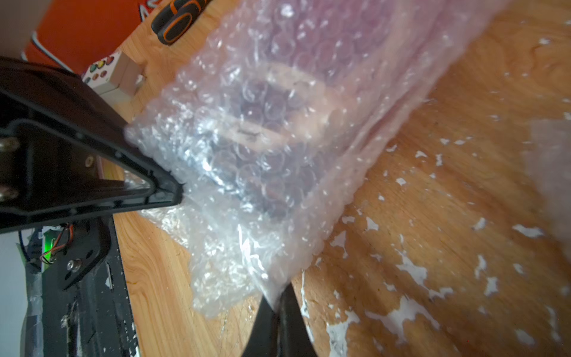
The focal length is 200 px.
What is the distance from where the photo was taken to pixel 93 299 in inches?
8.30

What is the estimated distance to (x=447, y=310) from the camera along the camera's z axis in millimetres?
112

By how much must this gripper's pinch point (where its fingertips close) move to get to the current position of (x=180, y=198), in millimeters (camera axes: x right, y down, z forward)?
(-59, -37, 22)

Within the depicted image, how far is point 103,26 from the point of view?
411 mm

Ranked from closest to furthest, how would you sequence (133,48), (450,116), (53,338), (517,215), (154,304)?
(517,215) → (450,116) → (154,304) → (53,338) → (133,48)

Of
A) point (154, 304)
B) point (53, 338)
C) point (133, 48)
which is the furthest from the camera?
point (133, 48)

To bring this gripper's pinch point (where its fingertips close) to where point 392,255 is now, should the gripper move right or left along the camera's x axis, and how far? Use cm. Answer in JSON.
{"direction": "right", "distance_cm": 7.2}

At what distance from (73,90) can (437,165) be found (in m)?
0.212

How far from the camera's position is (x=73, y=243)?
0.244m

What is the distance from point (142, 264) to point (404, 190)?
0.802 ft

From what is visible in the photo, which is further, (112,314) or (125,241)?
(125,241)

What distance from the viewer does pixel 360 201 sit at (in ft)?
0.478

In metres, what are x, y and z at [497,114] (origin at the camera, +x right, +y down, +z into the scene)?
(0.146, -0.037, 0.133)

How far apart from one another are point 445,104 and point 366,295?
0.454 feet

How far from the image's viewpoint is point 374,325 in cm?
12.1

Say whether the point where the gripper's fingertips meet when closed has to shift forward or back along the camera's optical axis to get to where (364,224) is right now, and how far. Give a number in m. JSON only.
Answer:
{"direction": "forward", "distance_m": 0.045}

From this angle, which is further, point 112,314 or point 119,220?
point 119,220

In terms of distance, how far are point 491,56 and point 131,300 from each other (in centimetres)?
35.9

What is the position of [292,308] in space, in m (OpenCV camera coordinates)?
(0.005, 0.046, 0.074)

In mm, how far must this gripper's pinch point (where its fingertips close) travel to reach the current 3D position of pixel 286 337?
33

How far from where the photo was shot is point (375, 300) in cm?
12.4

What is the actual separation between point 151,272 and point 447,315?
23.3 centimetres

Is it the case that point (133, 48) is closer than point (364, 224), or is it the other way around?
point (364, 224)

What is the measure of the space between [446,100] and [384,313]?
14.5 cm

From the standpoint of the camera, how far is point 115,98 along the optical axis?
1.038 feet

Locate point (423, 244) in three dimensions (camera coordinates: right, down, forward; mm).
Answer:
(90, 41, 125)

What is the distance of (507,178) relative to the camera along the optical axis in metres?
0.121
